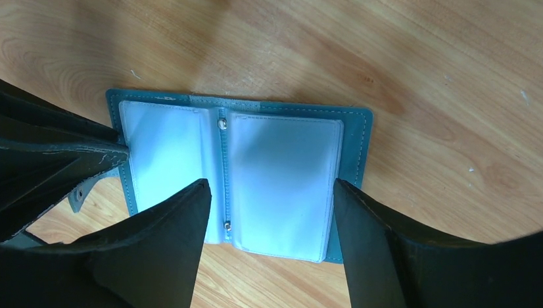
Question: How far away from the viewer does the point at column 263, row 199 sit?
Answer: 0.170 m

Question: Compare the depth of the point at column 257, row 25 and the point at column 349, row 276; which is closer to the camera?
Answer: The point at column 349, row 276

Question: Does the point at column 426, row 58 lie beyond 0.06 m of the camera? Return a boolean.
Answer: True

